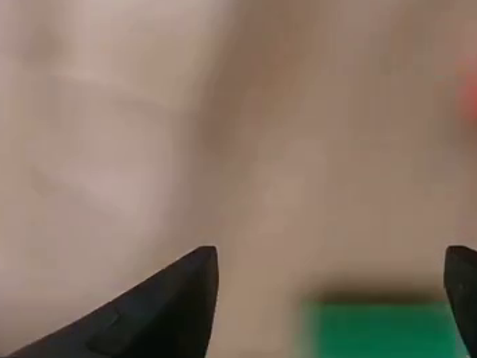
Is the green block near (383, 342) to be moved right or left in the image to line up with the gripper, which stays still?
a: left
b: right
a: left
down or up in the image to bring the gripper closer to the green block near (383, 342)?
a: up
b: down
b: down
